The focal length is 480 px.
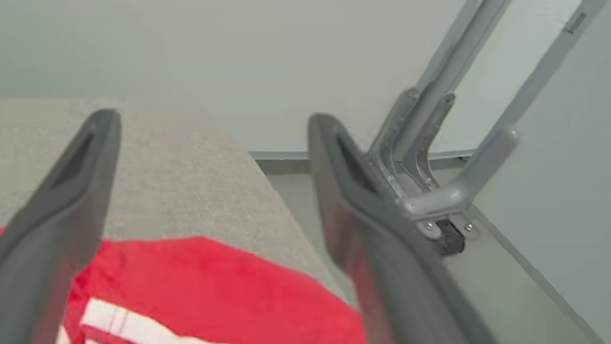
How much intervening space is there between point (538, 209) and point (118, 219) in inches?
31.00

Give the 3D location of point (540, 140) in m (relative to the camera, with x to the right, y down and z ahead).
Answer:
(0.399, -0.060, 0.905)

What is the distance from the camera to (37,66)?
59.6 cm

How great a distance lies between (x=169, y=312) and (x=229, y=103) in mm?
602

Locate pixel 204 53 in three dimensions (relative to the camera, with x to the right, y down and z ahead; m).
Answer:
(-0.154, -0.181, 0.715)

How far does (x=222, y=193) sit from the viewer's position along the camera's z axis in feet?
1.11

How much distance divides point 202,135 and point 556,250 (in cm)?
70.4

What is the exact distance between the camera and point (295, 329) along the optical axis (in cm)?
27.2

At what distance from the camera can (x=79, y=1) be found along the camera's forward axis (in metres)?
0.56

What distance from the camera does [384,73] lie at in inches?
37.11

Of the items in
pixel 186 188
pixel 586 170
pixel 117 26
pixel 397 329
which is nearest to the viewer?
pixel 397 329

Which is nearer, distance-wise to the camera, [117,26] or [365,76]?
[117,26]

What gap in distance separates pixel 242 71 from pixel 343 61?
0.21 metres

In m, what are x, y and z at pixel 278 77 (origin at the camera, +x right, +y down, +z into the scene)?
(-0.047, -0.165, 0.831)

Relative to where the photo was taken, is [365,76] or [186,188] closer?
[186,188]

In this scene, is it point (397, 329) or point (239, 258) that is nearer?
point (397, 329)

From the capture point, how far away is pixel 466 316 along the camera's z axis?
71mm

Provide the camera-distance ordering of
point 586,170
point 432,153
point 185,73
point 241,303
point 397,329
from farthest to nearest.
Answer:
point 432,153
point 586,170
point 185,73
point 241,303
point 397,329

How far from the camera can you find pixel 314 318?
283 mm

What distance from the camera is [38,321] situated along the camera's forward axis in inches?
2.50

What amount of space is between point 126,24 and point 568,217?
75.0 cm

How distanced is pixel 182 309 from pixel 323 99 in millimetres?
720

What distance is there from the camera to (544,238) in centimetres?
88.9
